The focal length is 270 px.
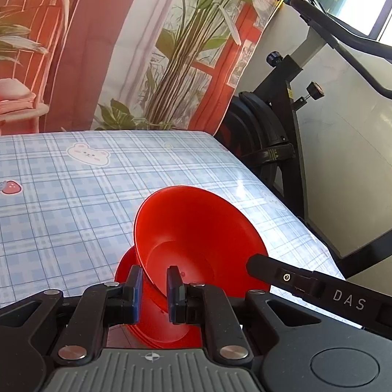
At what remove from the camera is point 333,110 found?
2.787 ft

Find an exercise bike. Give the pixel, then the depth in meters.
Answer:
[286,90], 0.711 meters

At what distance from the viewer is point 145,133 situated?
47.3 cm

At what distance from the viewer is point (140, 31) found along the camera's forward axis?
18.09 inches

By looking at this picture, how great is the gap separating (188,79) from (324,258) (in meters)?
0.483

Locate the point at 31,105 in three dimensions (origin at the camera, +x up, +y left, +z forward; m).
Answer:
(0.180, 0.309, 0.438)

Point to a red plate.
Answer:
(158, 329)

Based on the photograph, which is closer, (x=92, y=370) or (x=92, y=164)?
(x=92, y=370)

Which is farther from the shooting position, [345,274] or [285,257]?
[345,274]

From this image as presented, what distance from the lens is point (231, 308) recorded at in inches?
3.28

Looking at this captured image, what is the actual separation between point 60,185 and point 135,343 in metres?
0.199

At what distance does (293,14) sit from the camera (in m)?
0.852

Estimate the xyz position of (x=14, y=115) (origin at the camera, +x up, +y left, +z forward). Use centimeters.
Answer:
(16.1, 33.9, 42.3)

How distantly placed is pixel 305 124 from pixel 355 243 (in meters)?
0.460

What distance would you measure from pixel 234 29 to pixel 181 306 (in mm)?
653

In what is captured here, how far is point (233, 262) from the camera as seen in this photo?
0.710 ft

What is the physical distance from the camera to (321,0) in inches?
35.37

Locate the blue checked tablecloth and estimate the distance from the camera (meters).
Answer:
(11, 216), 0.232 meters

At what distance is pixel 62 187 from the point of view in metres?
0.292

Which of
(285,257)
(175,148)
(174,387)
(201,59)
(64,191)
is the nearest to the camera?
(174,387)

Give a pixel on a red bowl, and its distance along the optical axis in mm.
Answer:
(194, 230), 219 mm
